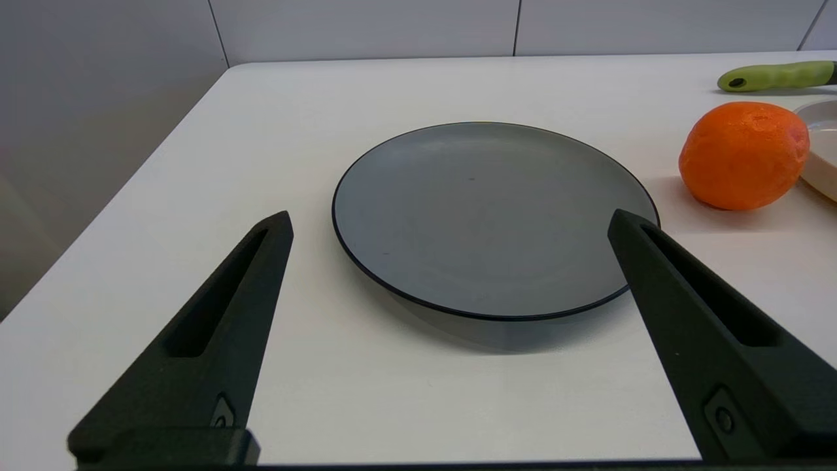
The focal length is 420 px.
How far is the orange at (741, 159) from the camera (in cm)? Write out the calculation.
Real span ≈ 7.5 cm
Endpoints: (723, 208), (764, 103)
Span in pixels = √((764 − 723)² + (208 − 103)²) = 113 px
Distance from the camera = focal length × real span / span in pixels = 420 × 7.5 / 113 = 27.9 cm
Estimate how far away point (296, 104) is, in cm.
47.3
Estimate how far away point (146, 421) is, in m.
0.06
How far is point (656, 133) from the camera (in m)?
0.41
